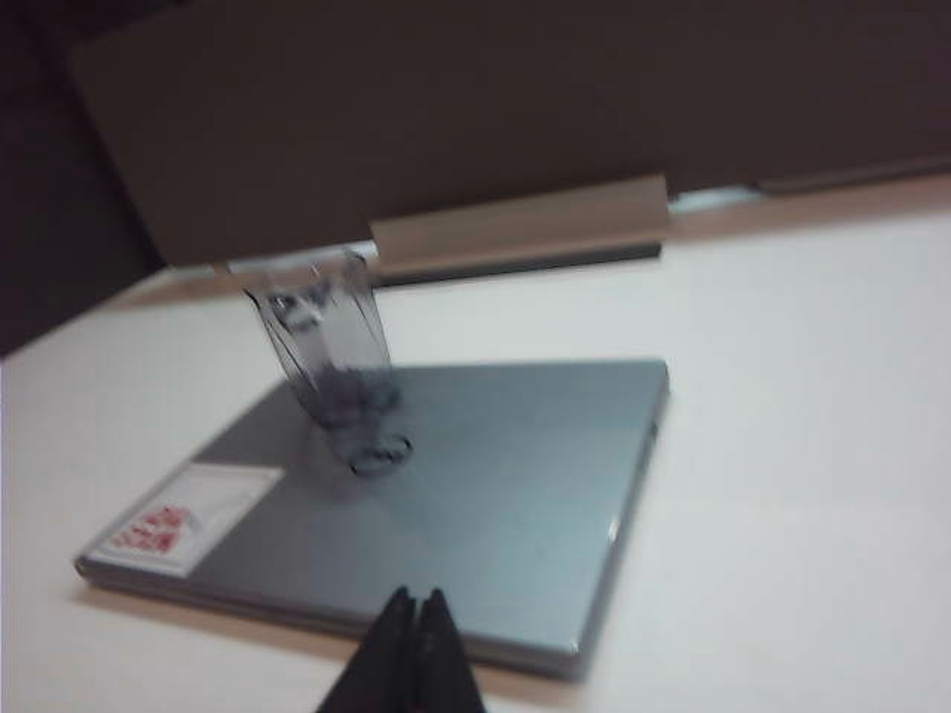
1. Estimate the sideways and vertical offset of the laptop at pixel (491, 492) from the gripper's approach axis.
Right: 0.8 centimetres; down: 17.5 centimetres
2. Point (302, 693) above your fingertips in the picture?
No
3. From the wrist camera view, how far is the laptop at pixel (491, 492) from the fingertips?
Approximately 27.5 centimetres
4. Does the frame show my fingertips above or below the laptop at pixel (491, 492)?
Below
